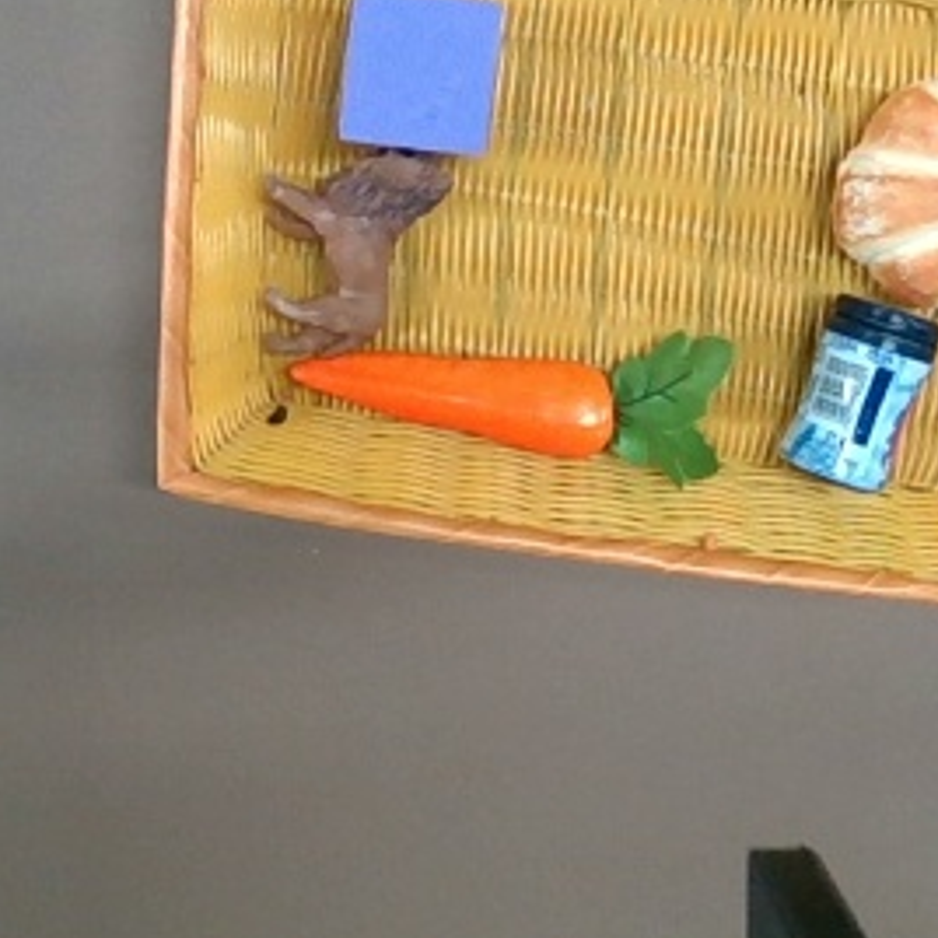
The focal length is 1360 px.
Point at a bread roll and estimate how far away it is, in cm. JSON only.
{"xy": [908, 190], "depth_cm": 56.2}
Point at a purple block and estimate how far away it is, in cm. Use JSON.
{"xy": [418, 50], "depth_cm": 53.4}
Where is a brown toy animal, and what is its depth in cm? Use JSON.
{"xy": [372, 201], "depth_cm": 57.8}
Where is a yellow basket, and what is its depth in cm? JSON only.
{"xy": [712, 8], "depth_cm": 58.8}
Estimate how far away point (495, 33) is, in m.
0.531
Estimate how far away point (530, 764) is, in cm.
65.2
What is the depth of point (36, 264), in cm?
61.7
